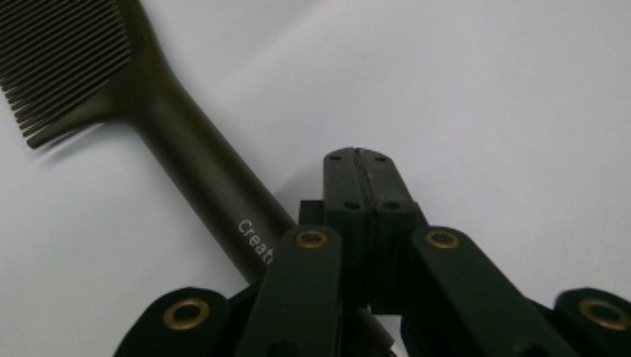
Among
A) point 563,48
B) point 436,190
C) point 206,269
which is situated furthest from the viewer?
point 563,48

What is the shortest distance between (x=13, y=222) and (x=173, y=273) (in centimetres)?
4.5

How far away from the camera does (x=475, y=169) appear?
0.12 metres

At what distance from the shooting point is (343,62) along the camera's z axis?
5.05 inches

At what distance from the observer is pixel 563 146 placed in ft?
0.40

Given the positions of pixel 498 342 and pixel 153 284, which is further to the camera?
pixel 153 284

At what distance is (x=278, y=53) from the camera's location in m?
0.13

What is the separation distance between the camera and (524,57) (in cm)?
13.4

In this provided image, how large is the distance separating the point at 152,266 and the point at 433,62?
0.359 ft

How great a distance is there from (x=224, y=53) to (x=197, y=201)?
2.37 inches

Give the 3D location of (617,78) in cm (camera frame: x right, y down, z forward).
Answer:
(10.9, -3.6, 13.3)

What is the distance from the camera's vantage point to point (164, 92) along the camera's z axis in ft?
0.33

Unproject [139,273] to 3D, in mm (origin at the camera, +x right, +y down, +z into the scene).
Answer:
(-46, 25, 100)

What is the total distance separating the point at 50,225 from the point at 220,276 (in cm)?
5.1

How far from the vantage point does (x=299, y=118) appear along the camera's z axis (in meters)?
0.12

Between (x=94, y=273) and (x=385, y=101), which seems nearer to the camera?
(x=94, y=273)

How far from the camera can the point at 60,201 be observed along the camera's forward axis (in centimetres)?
10.6
